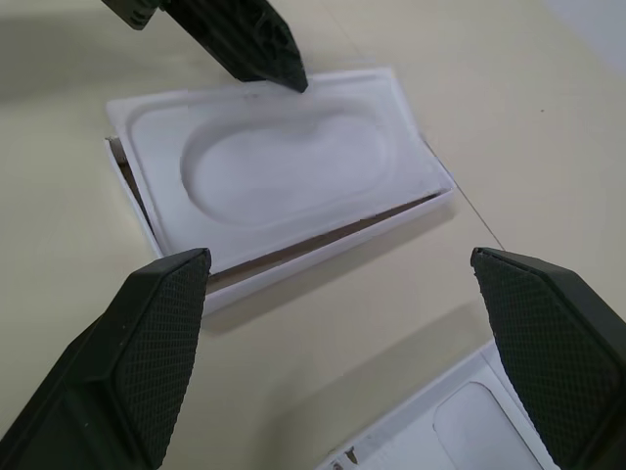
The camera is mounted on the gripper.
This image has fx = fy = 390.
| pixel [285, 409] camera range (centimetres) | 15.7 |
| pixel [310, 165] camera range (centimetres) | 21.8 |
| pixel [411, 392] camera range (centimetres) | 17.3 |
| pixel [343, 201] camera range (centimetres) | 21.6 |
